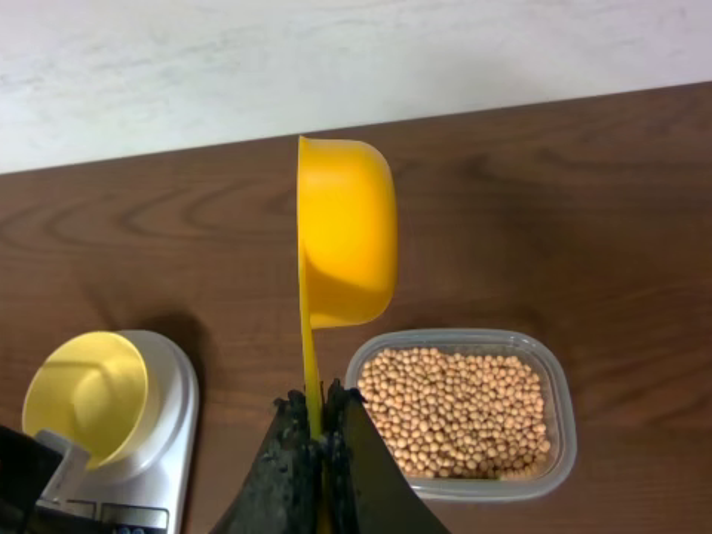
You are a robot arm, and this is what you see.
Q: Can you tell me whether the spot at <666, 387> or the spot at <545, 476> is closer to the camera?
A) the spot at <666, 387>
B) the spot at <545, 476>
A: B
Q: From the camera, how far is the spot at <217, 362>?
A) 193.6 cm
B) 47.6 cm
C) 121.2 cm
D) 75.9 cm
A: B
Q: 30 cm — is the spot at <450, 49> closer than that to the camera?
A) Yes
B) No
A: B
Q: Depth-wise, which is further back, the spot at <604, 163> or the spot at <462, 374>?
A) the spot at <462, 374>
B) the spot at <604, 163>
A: B
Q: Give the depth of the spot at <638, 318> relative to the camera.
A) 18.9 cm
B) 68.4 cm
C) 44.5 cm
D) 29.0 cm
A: C
